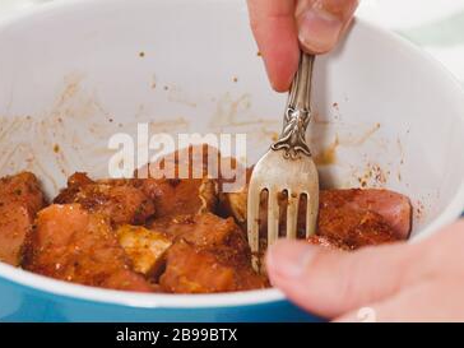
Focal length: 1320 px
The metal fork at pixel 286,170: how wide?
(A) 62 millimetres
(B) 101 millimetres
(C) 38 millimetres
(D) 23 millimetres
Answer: D
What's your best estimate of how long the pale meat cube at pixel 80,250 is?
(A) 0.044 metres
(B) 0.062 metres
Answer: A
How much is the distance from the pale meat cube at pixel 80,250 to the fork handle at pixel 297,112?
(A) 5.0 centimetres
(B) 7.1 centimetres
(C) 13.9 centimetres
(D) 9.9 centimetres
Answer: D
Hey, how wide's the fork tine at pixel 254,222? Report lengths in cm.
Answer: 0.4 centimetres.
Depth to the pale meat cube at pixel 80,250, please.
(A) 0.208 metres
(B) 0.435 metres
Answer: B
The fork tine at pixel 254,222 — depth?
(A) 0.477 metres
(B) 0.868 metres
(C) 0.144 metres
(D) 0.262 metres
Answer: A
